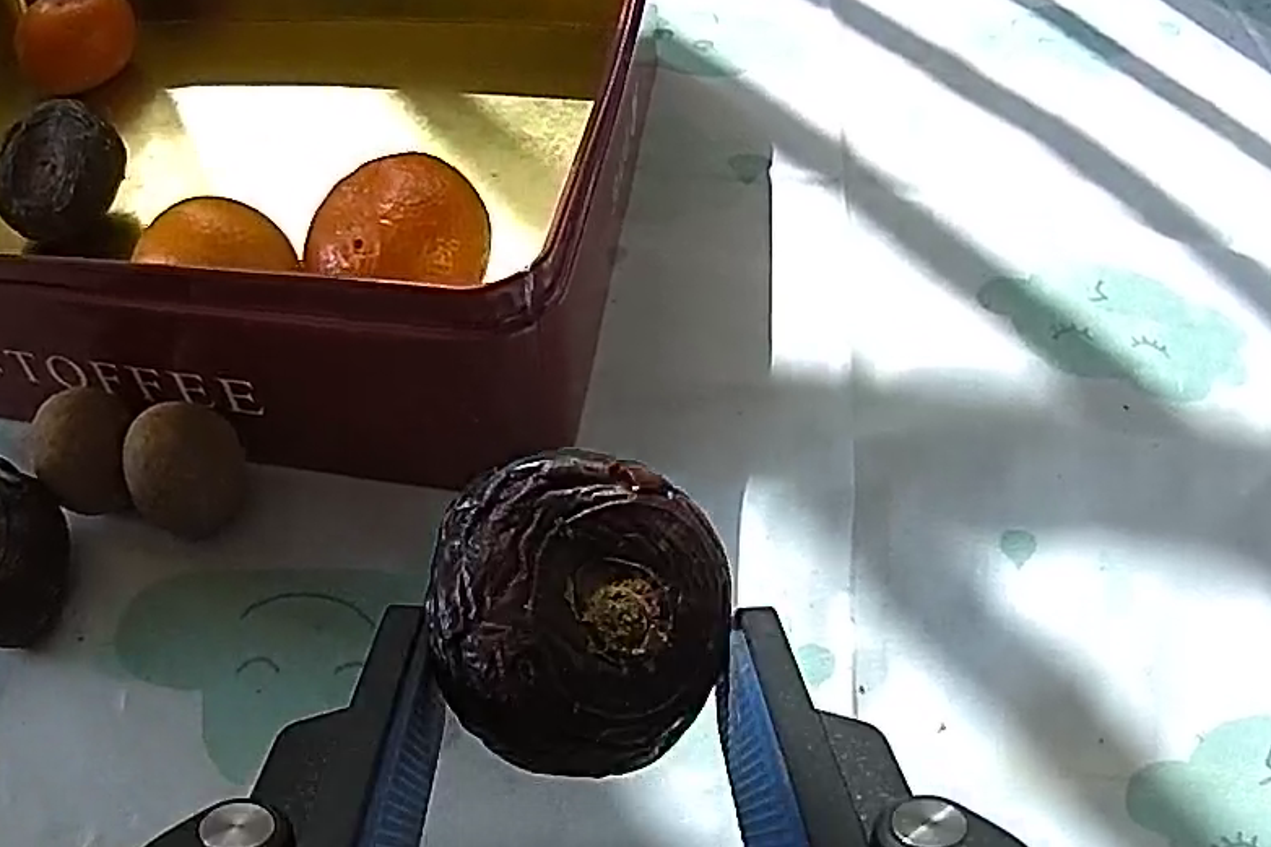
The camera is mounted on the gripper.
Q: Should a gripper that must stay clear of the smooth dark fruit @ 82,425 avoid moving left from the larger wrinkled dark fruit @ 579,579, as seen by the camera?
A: yes
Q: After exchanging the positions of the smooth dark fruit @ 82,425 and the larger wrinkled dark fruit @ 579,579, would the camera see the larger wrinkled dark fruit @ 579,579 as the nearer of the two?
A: no
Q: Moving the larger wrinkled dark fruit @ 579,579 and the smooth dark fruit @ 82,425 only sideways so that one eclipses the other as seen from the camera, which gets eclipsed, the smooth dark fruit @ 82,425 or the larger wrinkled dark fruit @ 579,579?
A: the smooth dark fruit
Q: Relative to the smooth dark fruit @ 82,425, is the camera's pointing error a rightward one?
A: yes
